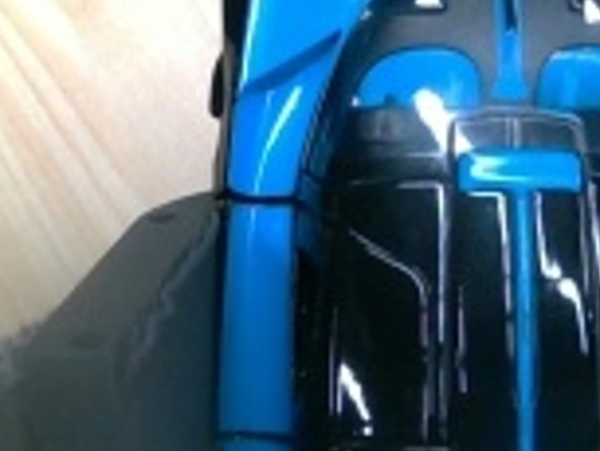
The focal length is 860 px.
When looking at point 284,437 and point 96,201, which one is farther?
point 96,201

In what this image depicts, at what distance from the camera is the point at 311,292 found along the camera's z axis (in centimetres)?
8.2

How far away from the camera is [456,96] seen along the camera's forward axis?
3.14 inches

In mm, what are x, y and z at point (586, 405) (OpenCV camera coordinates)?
(25, 16, 73)

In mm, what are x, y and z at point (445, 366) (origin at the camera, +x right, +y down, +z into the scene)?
(13, 13, 76)

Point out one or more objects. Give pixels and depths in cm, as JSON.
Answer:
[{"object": "blue toy car", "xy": [511, 123], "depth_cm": 7.7}]

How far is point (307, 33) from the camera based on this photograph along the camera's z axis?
0.279 ft

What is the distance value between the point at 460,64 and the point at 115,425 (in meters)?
0.044

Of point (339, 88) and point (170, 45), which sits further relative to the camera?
point (170, 45)

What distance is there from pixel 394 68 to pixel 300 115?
0.010 metres

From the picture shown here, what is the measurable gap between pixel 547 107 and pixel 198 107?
0.142 meters

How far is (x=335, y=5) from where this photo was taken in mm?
85

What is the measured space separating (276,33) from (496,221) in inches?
1.15

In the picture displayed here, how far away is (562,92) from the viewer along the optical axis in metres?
0.078

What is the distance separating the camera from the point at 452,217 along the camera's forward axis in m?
0.076

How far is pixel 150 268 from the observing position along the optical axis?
77 mm

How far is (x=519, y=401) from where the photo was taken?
74 mm

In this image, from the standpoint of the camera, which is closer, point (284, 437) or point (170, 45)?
point (284, 437)
